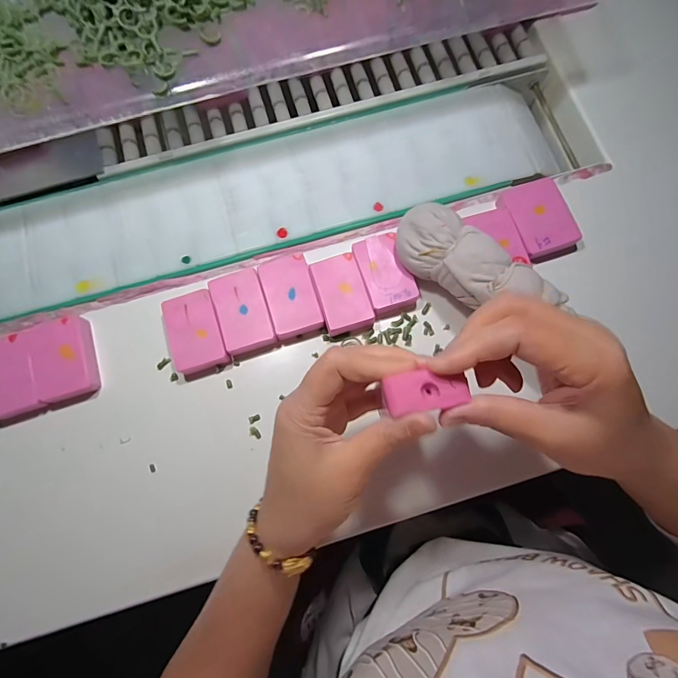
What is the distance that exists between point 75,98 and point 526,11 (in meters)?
0.371

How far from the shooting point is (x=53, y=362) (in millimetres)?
328

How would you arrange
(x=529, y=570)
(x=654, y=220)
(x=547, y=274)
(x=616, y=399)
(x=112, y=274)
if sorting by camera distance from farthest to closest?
1. (x=547, y=274)
2. (x=654, y=220)
3. (x=112, y=274)
4. (x=529, y=570)
5. (x=616, y=399)

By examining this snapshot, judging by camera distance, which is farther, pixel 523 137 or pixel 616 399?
pixel 523 137

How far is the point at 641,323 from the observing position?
1088 millimetres

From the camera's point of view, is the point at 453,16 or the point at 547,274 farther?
the point at 547,274

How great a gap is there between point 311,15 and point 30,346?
36.2cm

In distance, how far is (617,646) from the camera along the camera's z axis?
0.179 meters

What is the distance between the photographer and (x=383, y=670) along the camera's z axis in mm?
214

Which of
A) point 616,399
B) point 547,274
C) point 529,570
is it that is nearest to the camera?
point 616,399

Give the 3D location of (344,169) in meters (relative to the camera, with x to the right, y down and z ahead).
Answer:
(0.006, -0.169, 0.378)

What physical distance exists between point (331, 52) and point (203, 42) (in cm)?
10.0

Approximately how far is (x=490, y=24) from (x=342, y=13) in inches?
4.83

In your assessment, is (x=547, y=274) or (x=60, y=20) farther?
(x=547, y=274)

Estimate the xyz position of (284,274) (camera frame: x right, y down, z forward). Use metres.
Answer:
(-0.049, -0.058, 0.341)

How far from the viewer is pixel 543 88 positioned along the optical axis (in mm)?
439

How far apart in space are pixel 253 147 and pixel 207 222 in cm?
9.5

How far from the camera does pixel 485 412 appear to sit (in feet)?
0.639

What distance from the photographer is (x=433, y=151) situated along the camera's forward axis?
378 mm

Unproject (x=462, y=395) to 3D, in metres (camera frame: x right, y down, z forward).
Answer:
(0.065, 0.030, 0.197)

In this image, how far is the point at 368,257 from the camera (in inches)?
13.51

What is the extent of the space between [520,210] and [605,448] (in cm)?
24.5

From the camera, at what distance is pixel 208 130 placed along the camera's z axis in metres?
0.408
